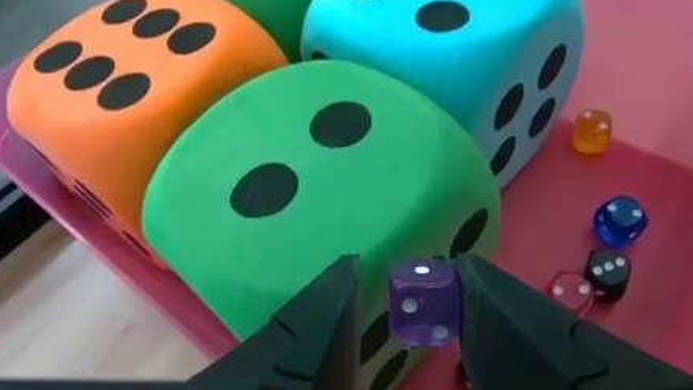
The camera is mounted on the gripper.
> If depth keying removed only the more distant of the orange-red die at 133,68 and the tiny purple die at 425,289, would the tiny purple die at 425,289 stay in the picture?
yes
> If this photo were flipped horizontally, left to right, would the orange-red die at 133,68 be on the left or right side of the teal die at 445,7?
right
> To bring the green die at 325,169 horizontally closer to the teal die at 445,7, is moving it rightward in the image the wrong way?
no
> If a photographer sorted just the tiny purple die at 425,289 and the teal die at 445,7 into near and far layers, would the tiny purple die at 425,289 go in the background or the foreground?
the foreground
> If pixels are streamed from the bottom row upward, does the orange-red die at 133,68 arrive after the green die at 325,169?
yes
